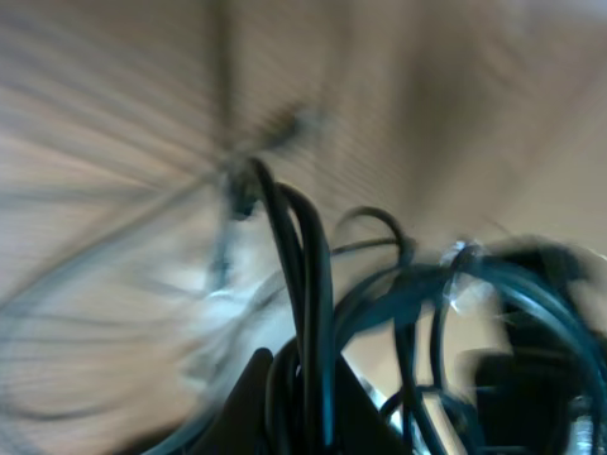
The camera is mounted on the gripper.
Along the camera's viewing axis, the surface at (573, 212) is 0.73 meters out.
Comparing how far the surface at (247, 430) and the surface at (211, 41) are from the camera, the farther is the surface at (211, 41).
Between the surface at (247, 430) and the surface at (573, 212), the distance is 0.83 meters.
Of the surface at (548, 65) and the surface at (352, 408), the one sitting further away is the surface at (548, 65).
